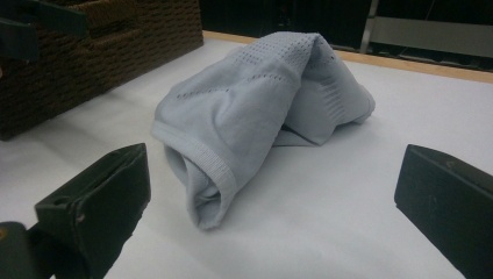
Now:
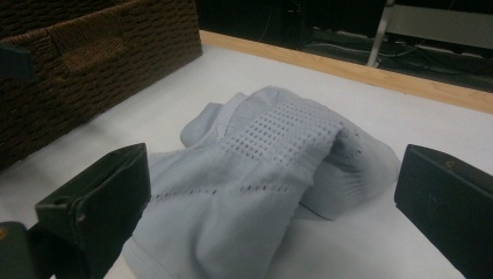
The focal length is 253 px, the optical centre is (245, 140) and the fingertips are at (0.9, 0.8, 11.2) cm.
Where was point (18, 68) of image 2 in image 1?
[74, 26]
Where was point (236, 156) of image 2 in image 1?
[243, 63]
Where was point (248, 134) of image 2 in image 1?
[251, 49]
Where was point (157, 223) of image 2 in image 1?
[185, 110]
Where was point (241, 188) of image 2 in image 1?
[248, 79]
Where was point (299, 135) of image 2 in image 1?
[288, 41]
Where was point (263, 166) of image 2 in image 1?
[263, 62]
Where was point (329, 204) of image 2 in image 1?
[315, 122]
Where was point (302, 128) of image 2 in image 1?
[291, 38]
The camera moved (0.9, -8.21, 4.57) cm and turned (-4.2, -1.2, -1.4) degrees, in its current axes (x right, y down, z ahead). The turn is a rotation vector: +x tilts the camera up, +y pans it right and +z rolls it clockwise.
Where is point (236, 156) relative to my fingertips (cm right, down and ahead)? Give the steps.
Same point in image 1: (243, 63)
Lens distortion: small
Corrected for the turn = (243, 63) rotated by (4.2, 1.2, 1.4) degrees = (250, 42)
Parallax in y = 42 − 156 = -114 px
Pixels from centre = 42 − 140 = -98 px
Depth = (focal length × move down − pixels from centre × move ahead) / parallax = (253 × (-8.21) − (-98) × 4.57) / (-114) = (-2077.13 − (-447.86)) / (-114) = -1629.27 / (-114) = 14.3 cm
Right of the camera = (x − centre x) × depth / focal length = (236 − 245) × 14.3 / 253 = -0.5 cm
Down from the camera = (y − centre y) × depth / focal length = (156 − 140) × 14.3 / 253 = 0.9 cm
From the fingertips = (right, down, depth) − fingertips = (-0.5, 0.9, 14.3) − (0.9, 0.8, 11.2) = (-1.4, 0.1, 3.1) cm
Between the fingers? no
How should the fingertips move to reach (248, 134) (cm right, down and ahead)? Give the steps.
Same point in image 1: (251, 49)
Lens distortion: small
Corrected for the turn = (251, 49) rotated by (4.2, 1.2, 1.4) degrees = (259, 28)
Parallax in y = 28 − 134 = -106 px
Pixels from centre = 28 − 140 = -112 px
Depth = (focal length × move down − pixels from centre × move ahead) / parallax = (253 × (-8.21) − (-112) × 4.57) / (-106) = (-2077.13 − (-511.84)) / (-106) = -1565.29 / (-106) = 14.8 cm
Right of the camera = (x − centre x) × depth / focal length = (248 − 245) × 14.8 / 253 = 0.2 cm
Down from the camera = (y − centre y) × depth / focal length = (134 − 140) × 14.8 / 253 = -0.4 cm
From the fingertips = (right, down, depth) − fingertips = (0.2, -0.4, 14.8) − (0.9, 0.8, 11.2) = (-0.7, -1.2, 3.6) cm
Between the fingers? no
